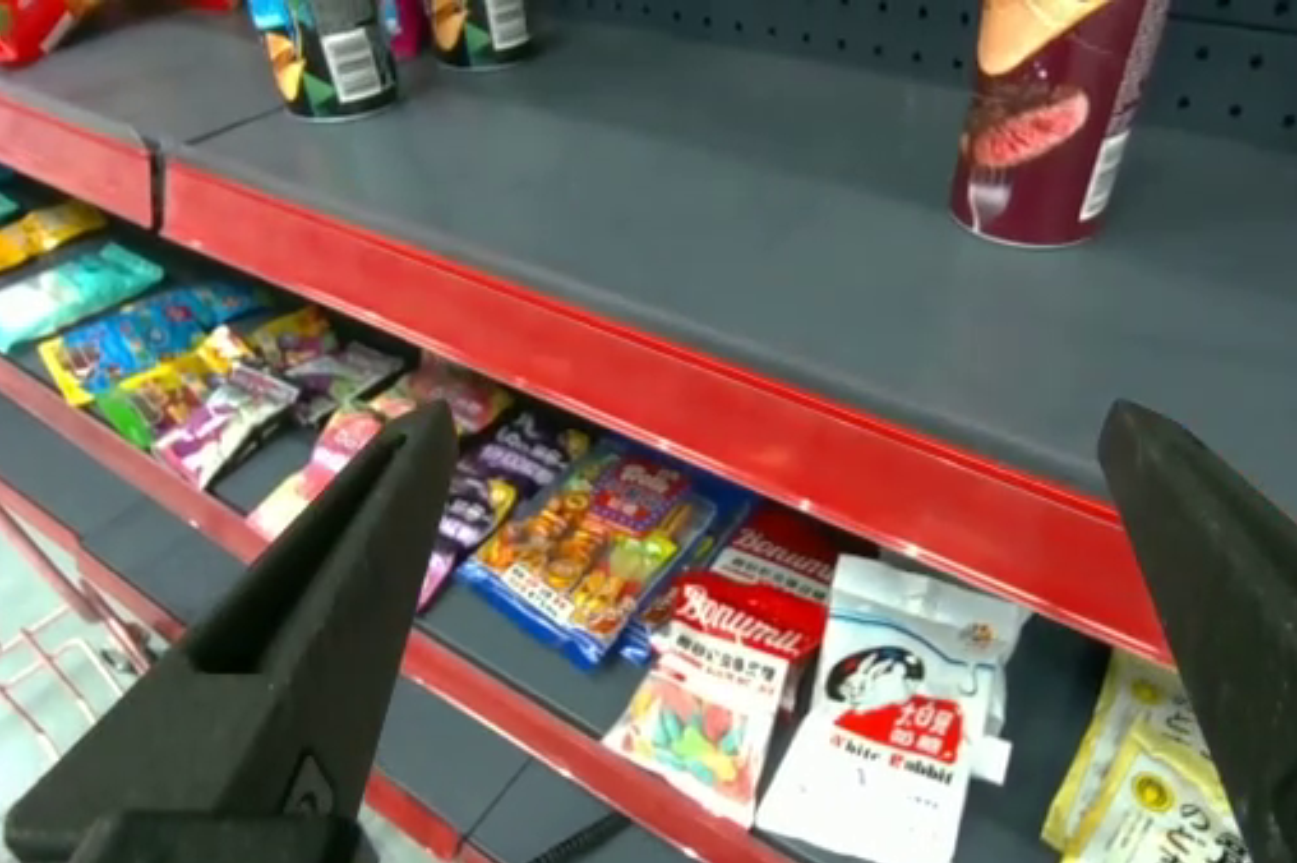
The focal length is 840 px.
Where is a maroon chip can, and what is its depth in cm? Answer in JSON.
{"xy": [1065, 49], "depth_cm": 29.5}
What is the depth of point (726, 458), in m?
0.298
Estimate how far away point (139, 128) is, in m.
0.456
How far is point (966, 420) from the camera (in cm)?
26.3
